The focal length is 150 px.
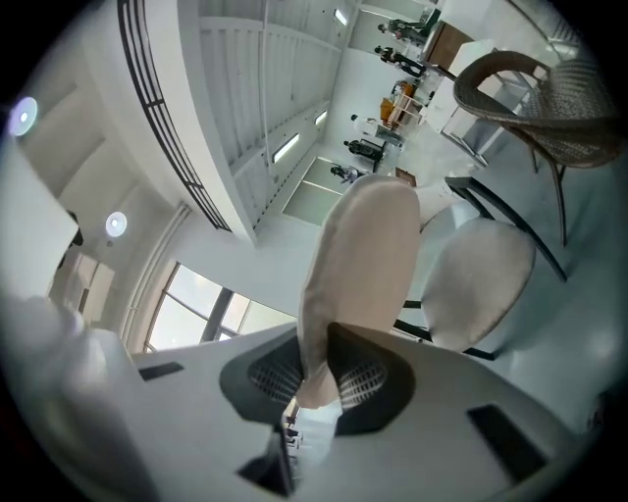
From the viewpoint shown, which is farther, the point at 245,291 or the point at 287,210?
the point at 287,210

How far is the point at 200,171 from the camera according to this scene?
151.4 cm

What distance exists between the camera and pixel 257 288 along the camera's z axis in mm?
3184

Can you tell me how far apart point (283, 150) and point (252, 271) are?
2762mm

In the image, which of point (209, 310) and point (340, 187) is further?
point (340, 187)

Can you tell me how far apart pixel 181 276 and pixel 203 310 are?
1162 millimetres

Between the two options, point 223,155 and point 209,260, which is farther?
point 209,260

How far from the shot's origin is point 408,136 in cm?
282.8

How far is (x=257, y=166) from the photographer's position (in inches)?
104.75

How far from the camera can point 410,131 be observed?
108.13 inches

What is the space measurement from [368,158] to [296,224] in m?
4.294

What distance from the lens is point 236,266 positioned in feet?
10.778

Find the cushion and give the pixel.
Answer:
[357,245]

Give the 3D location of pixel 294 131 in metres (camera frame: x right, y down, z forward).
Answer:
(-0.633, -3.260, 3.429)

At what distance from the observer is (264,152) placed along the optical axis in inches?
102.35

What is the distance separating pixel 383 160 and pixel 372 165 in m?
0.930

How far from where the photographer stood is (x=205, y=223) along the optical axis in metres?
3.533

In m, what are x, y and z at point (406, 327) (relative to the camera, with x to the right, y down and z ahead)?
(0.304, 0.268, 0.429)

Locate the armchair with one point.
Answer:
(476, 278)
